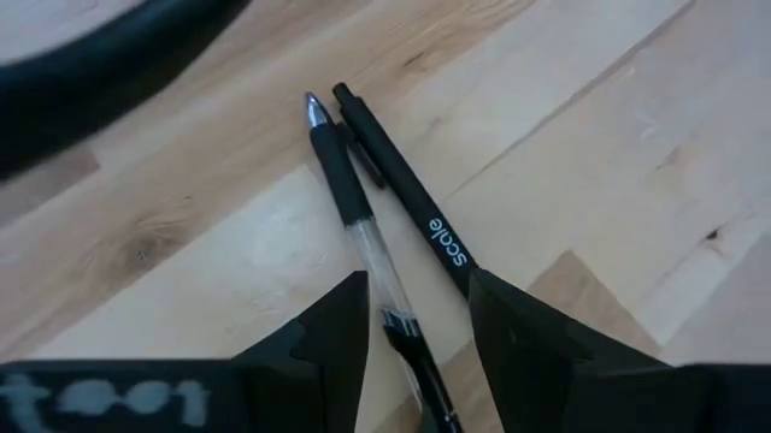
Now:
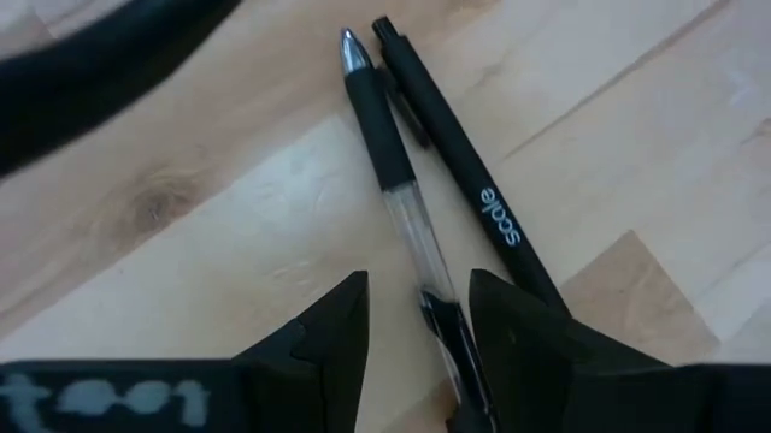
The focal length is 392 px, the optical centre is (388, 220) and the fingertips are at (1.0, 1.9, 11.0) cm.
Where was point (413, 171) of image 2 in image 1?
[371, 207]
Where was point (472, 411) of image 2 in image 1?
[434, 421]
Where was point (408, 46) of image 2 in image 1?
[363, 104]
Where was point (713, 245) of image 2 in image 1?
[643, 259]
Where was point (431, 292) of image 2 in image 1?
[392, 312]
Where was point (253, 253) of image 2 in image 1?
[232, 286]
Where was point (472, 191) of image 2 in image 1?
[422, 221]
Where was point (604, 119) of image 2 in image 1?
[535, 156]
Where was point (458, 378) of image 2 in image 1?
[419, 391]
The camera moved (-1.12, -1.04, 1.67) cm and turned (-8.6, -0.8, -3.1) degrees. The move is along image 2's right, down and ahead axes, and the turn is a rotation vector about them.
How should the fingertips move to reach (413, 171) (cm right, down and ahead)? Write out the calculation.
Match in image 1: (371, 207)
Lens distortion: small
Corrected for the turn = (371, 207) rotated by (8.6, 0.8, 3.1) degrees = (379, 147)
Shift in x = 379 - 413 = -34 px
Pixels from centre = 379 - 388 = -9 px
Depth = (focal length × move right - pixels from centre × move ahead) / shift = (392 × (-1.12) - (-9) × 1.67) / (-34) = (-439.04 - (-15.03)) / (-34) = -424.01 / (-34) = 12.5 cm
Right of the camera = (x - centre x) × depth / focal length = (413 - 388) × 12.5 / 392 = 0.8 cm
Down from the camera = (y - centre y) × depth / focal length = (171 - 220) × 12.5 / 392 = -1.6 cm
From the fingertips = (right, down, depth) - fingertips = (0.8, -1.6, 12.5) - (1.0, 1.9, 11.0) = (-0.2, -3.5, 1.5) cm
If I closed now, would that point be between the fingertips? no
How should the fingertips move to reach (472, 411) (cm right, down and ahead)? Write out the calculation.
Match in image 1: (434, 421)
Lens distortion: small
Corrected for the turn = (434, 421) rotated by (8.6, 0.8, 3.1) degrees = (428, 354)
Shift in y = 354 - 411 = -57 px
Pixels from centre = 354 - 220 = 134 px
Depth = (focal length × move down - pixels from centre × move ahead) / shift = (392 × (-1.04) - 134 × 1.67) / (-57) = (-407.68 - 223.78) / (-57) = -631.46 / (-57) = 11.1 cm
Right of the camera = (x - centre x) × depth / focal length = (472 - 388) × 11.1 / 392 = 2.4 cm
Down from the camera = (y - centre y) × depth / focal length = (411 - 220) × 11.1 / 392 = 5.4 cm
From the fingertips = (right, down, depth) - fingertips = (2.4, 5.4, 11.1) - (1.0, 1.9, 11.0) = (1.4, 3.5, 0.1) cm
If I closed now, would that point be between the fingertips? no
